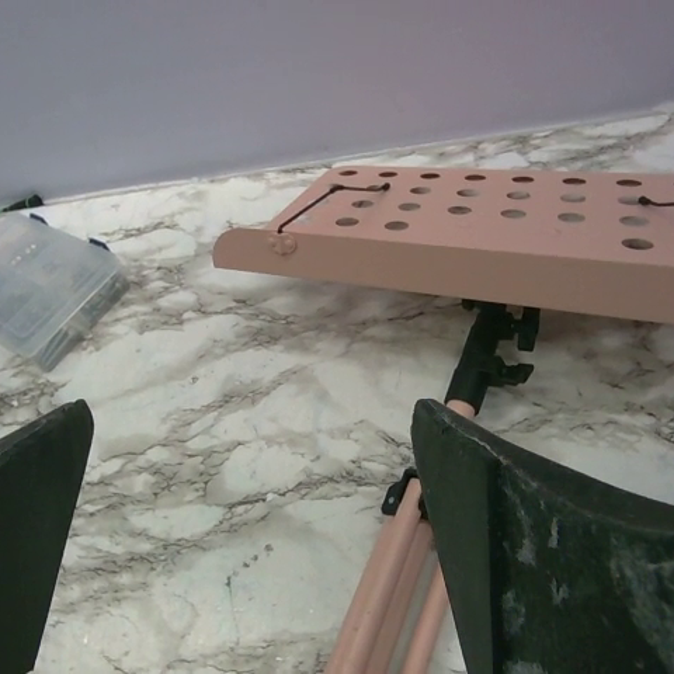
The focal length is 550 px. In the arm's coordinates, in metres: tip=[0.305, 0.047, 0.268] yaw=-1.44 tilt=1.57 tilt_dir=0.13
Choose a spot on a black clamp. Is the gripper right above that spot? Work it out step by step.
Black clamp: at (490, 358)
Where the gripper would land: (355, 609)
Offset right in the image: about 0.110 m
Offset up in the image: about 0.153 m
Image right, in the arm's axes = (cos(yaw), sin(yaw)) = (cos(-1.44), sin(-1.44)) = (0.130, -0.991)
Image up, in the arm's axes = (-sin(yaw), cos(yaw)) = (0.991, 0.130)
Move = offset right * image right + offset up * image up = 0.110 * (0.130, -0.991) + 0.153 * (0.991, 0.130) = (0.166, -0.089) m
New position = tip + move = (0.305, 0.047) + (0.166, -0.089) = (0.471, -0.042) m
Length of the move = sqrt(0.166^2 + (-0.089)^2) = 0.188 m
Lined up (within 0.02 m)? 0.188 >= 0.02, so no
